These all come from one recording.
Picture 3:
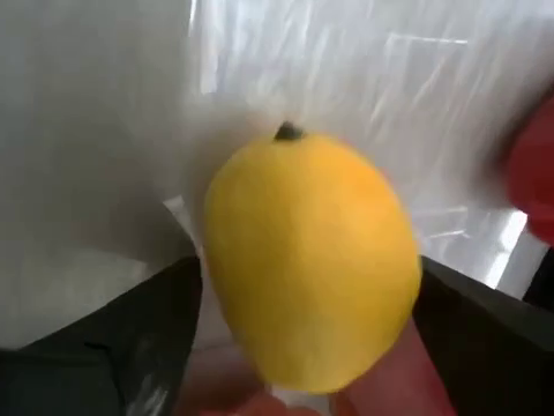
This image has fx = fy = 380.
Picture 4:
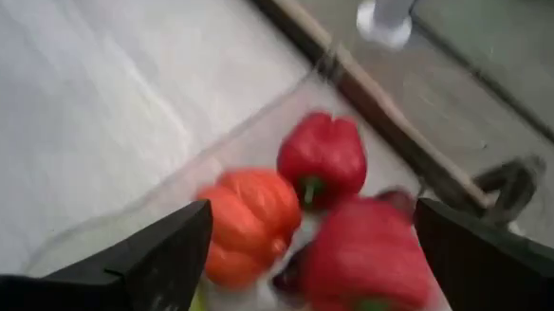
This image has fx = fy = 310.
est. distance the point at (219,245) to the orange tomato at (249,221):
2.3 centimeters
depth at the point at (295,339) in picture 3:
7.8 centimeters
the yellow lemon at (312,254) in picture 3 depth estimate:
7.3 centimeters
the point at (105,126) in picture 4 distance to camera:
27.4 centimeters
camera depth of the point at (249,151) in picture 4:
28.3 centimeters
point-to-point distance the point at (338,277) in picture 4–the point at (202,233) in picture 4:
9.9 centimeters
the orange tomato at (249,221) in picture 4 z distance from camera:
18.6 centimeters
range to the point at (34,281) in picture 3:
9.3 centimeters
